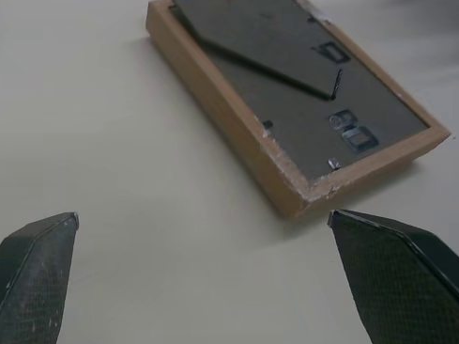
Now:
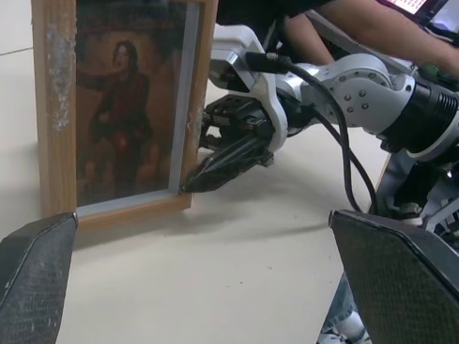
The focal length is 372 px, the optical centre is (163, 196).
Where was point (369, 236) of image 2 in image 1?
on the gripper
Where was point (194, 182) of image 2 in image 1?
moved
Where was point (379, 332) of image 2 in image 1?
on the gripper
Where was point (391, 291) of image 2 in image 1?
on the gripper
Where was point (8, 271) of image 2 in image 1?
on the gripper
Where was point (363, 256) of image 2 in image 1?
on the gripper
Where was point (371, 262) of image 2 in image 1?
on the gripper
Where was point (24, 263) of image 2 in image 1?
on the gripper
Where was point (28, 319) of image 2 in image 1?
on the gripper
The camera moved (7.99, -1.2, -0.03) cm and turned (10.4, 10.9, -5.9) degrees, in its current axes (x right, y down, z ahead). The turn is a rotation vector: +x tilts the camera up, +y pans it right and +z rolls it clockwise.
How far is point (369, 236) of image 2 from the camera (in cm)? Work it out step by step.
Match in image 1: it moves with the camera, so can't triangulate
Estimated depth ≈ 8.2 cm
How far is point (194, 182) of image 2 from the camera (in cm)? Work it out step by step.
Match in image 1: it moved, so can't triangulate
Estimated depth ≈ 27.5 cm
